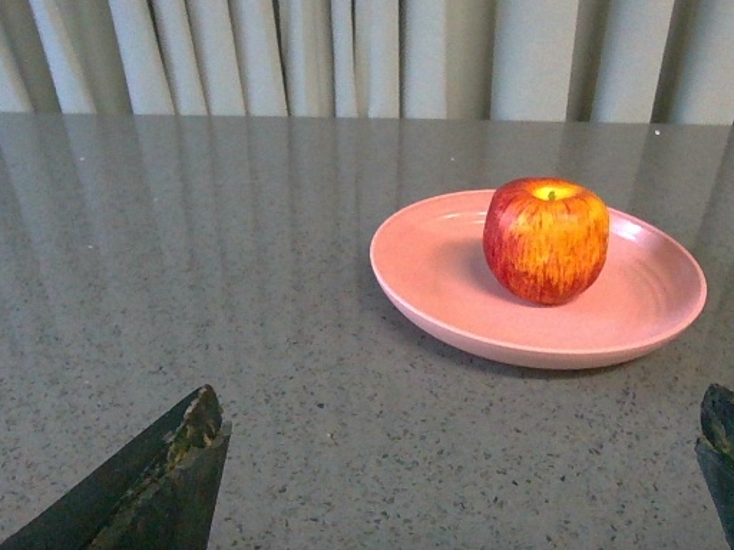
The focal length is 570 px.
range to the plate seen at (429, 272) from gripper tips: 0.266 metres
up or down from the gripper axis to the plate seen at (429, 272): down
